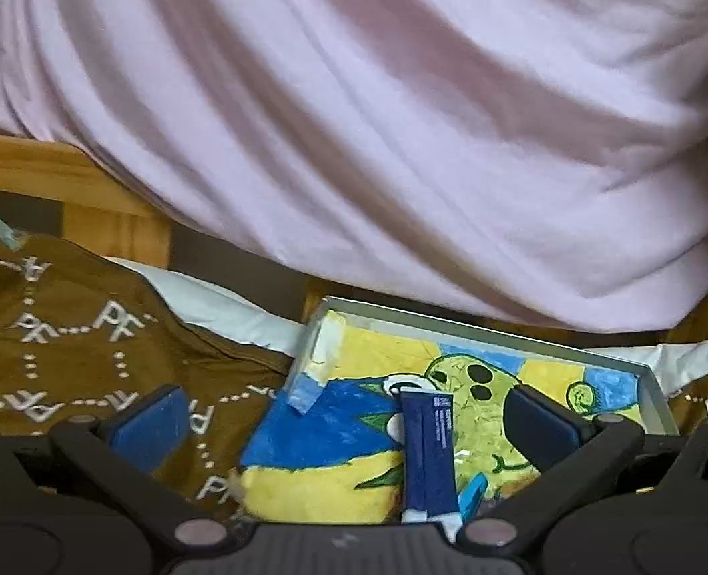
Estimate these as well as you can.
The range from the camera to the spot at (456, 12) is 39.2 centimetres.
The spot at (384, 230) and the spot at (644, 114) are 32.2 centimetres apart.
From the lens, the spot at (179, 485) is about 31.9 centimetres away.
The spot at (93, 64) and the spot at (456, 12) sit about 34.1 centimetres from each other.
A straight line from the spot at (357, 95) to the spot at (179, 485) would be 34.7 centimetres long.
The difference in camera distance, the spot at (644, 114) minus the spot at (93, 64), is 6.6 centimetres.
